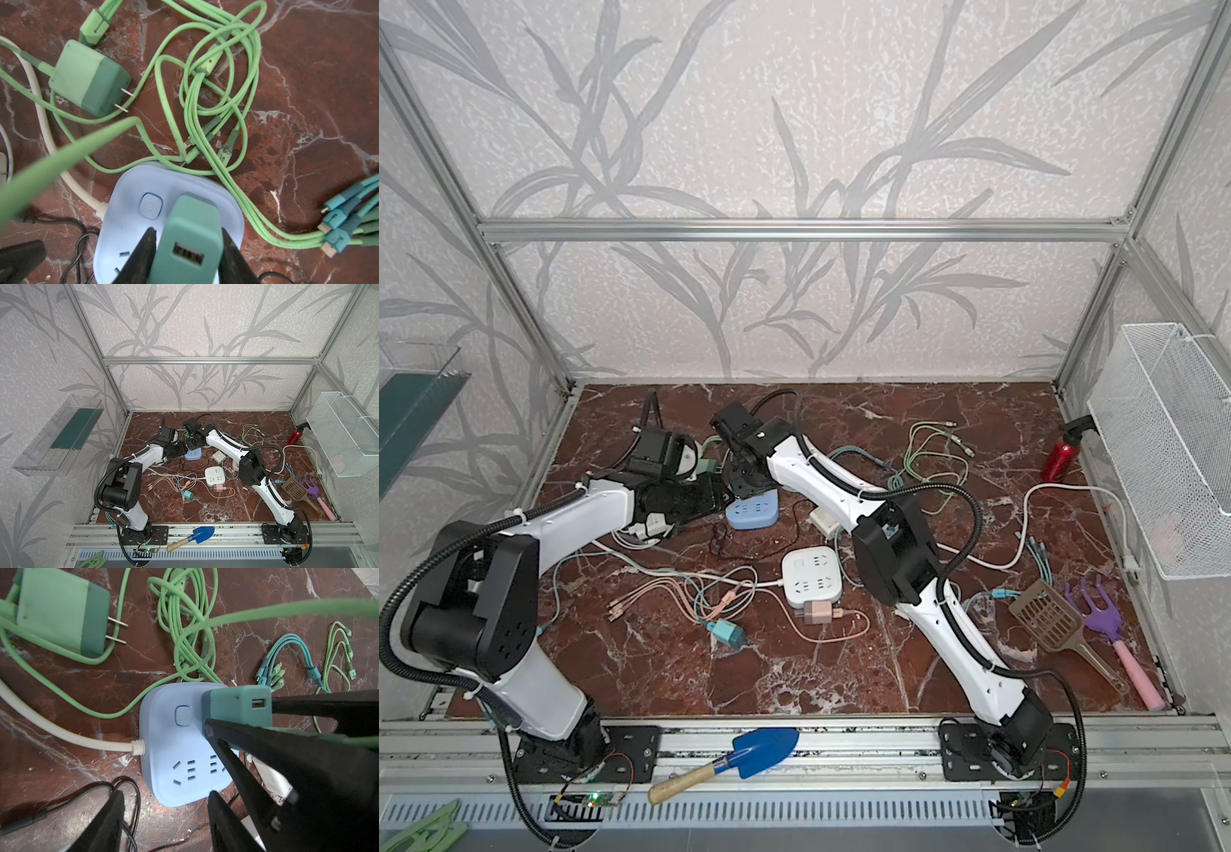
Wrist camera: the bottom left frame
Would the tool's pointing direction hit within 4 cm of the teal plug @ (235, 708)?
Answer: no
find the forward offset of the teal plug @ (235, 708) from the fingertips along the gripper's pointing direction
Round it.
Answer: 3 cm along the approach axis.
